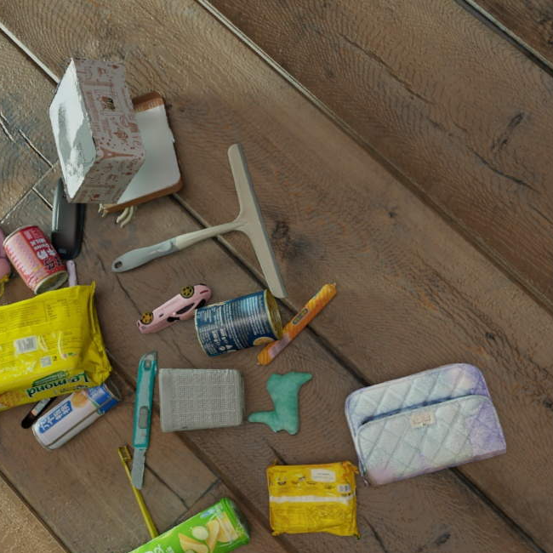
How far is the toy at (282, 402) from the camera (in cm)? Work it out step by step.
Edges: (290, 372), (275, 432)
Real size parallel to the image plane ≈ 9.0 cm
Size in the image = sqrt((290 - 275)^2 + (432 - 372)^2) = 62 px
Focal length ≈ 780 px
Depth = focal length * real size / size in the image = 780 * 9.0 / 62 = 113.2 cm
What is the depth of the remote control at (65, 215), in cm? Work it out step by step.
Edges: (63, 182), (57, 252)
Real size parallel to the image plane ≈ 11.1 cm
Size in the image = sqrt((63 - 57)^2 + (252 - 182)^2) = 70 px
Depth = focal length * real size / size in the image = 780 * 11.1 / 70 = 123.7 cm
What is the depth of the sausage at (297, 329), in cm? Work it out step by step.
Edges: (335, 284), (259, 363)
Real size parallel to the image plane ≈ 15.9 cm
Size in the image = sqrt((335 - 259)^2 + (363 - 284)^2) = 110 px
Depth = focal length * real size / size in the image = 780 * 15.9 / 110 = 112.7 cm
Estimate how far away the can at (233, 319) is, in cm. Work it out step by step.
Edges: (196, 335), (280, 312)
Real size parallel to the image plane ≈ 12.3 cm
Size in the image = sqrt((280 - 196)^2 + (335 - 312)^2) = 87 px
Depth = focal length * real size / size in the image = 780 * 12.3 / 87 = 110.3 cm
